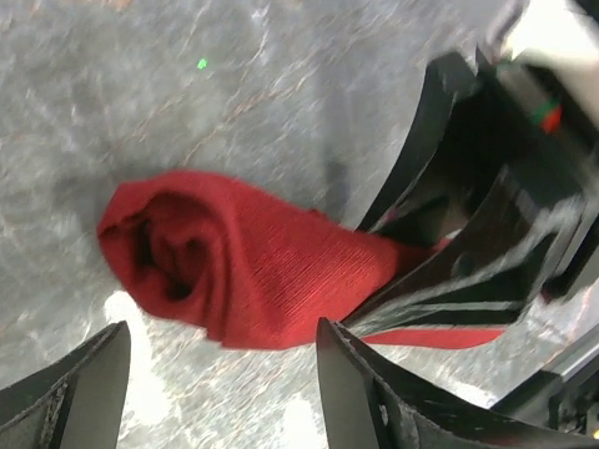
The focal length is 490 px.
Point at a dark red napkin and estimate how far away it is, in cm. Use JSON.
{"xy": [211, 252], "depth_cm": 16.7}
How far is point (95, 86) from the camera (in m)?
0.180
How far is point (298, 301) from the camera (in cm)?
18.1
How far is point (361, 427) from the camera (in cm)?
9.8
